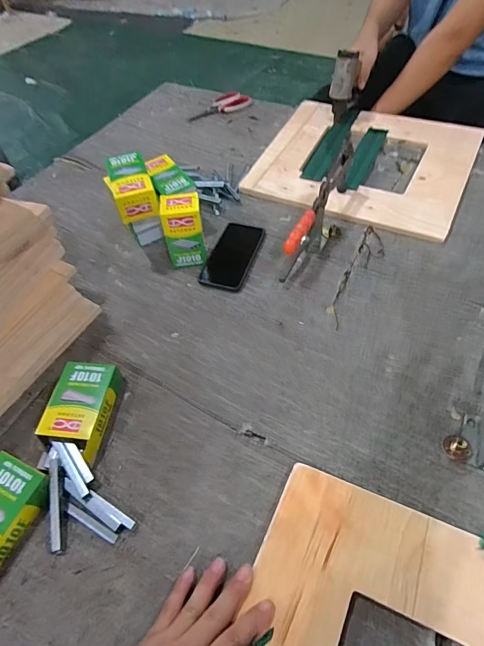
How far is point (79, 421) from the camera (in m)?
0.517
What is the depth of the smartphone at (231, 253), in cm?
71.9
